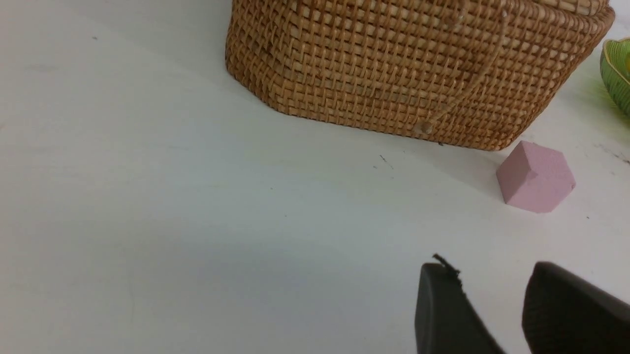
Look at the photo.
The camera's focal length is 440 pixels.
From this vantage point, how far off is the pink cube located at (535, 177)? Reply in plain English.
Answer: Roughly 30.9 centimetres from the viewpoint.
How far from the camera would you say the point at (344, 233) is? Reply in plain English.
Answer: The point at (344, 233) sits about 26.3 centimetres away.
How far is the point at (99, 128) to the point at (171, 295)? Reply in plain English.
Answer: Around 12.0 centimetres.
